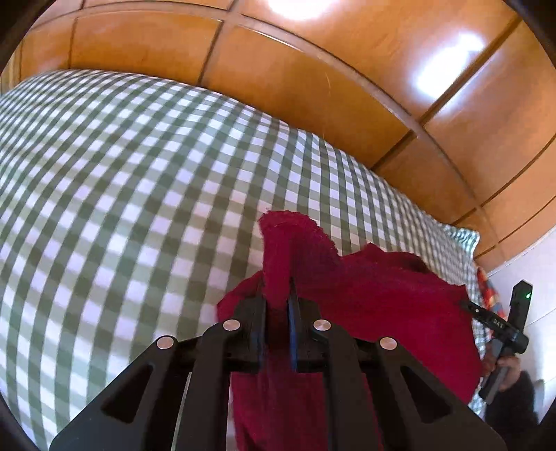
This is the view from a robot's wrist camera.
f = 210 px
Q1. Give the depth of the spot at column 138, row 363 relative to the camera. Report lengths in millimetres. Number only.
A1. 50

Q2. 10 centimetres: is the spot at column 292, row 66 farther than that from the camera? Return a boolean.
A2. true

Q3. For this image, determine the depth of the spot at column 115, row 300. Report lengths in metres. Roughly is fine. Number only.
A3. 0.11

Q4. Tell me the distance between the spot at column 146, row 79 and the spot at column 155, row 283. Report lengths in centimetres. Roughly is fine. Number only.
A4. 29

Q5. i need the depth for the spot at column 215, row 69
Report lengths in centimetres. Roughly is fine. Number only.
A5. 28

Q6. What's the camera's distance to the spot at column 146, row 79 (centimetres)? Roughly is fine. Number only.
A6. 21

